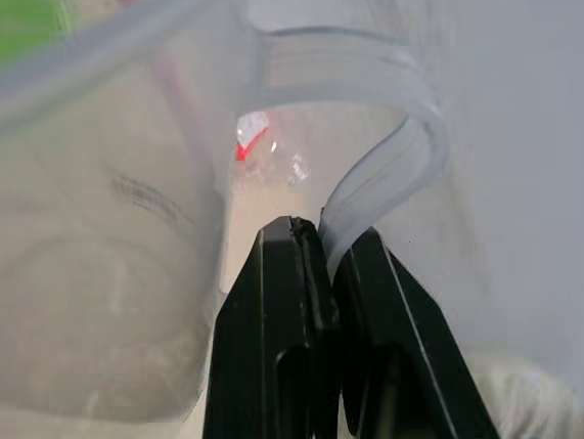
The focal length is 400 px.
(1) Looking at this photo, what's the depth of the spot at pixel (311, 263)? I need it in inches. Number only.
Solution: 2.7
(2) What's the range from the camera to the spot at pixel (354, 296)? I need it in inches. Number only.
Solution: 2.5
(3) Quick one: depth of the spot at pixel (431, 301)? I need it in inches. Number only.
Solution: 2.7
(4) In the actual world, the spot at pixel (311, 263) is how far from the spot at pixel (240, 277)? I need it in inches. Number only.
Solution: 0.5
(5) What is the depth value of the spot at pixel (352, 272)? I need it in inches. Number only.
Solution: 2.7
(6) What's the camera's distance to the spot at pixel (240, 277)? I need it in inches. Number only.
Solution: 2.6
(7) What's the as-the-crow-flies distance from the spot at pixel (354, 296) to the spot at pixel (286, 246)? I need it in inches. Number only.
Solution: 0.5
